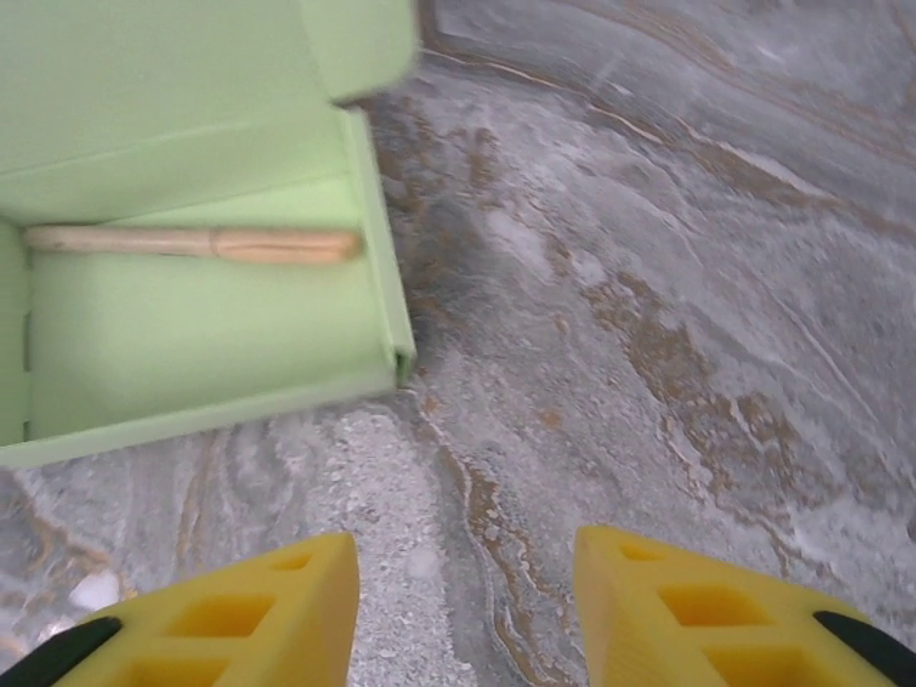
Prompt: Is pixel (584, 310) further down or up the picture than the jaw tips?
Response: In the picture, pixel (584, 310) appears further up.

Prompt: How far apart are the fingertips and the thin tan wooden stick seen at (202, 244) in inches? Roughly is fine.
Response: About 7 in straight-line.

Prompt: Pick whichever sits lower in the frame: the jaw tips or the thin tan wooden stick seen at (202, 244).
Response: The jaw tips are lower in the frame.

